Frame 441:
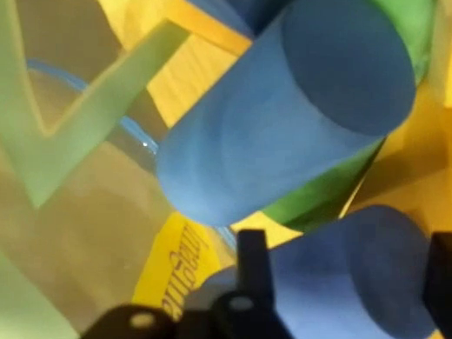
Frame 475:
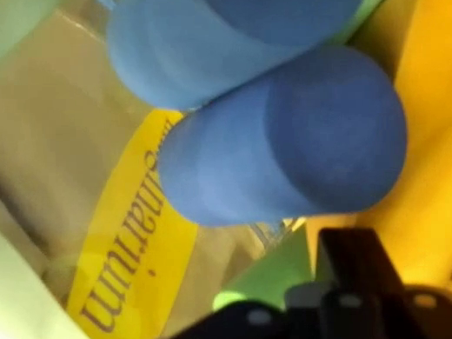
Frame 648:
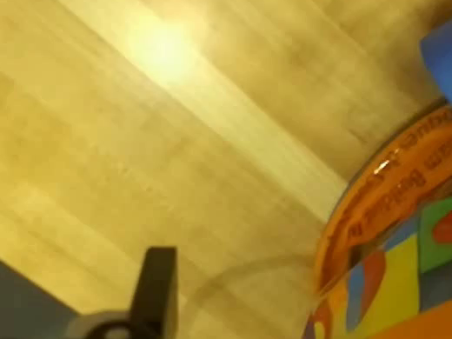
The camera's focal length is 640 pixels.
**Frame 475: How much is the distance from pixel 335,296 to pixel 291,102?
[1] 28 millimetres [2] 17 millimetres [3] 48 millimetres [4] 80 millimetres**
[3] 48 millimetres

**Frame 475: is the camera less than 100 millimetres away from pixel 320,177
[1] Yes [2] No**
[2] No

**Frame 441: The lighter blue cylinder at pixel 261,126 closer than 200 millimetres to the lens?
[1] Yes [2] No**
[1] Yes

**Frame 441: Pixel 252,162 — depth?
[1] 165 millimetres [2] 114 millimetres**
[1] 165 millimetres

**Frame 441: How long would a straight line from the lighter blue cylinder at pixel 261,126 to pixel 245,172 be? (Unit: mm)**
17 millimetres

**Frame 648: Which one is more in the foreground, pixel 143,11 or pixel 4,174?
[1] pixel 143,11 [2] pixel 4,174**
[1] pixel 143,11

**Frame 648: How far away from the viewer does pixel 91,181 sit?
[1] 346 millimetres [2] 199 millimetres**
[1] 346 millimetres

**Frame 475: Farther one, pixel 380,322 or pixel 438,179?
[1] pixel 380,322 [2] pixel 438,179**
[2] pixel 438,179

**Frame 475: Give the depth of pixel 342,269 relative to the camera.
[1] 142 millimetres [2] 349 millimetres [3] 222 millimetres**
[1] 142 millimetres

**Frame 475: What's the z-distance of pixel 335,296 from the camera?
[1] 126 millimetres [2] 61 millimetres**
[1] 126 millimetres

